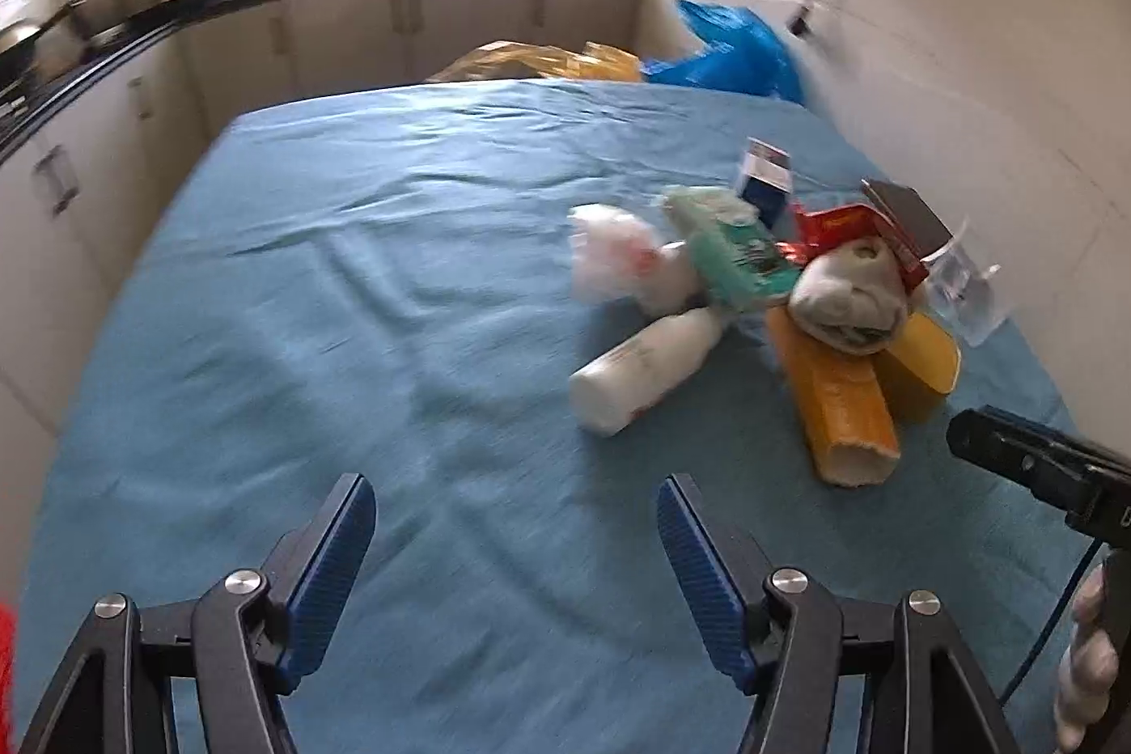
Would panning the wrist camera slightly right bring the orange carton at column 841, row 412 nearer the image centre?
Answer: yes
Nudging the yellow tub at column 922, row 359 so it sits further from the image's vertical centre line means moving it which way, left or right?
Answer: right
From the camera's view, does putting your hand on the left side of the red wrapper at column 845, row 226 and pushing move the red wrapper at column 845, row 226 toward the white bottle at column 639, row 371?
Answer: no
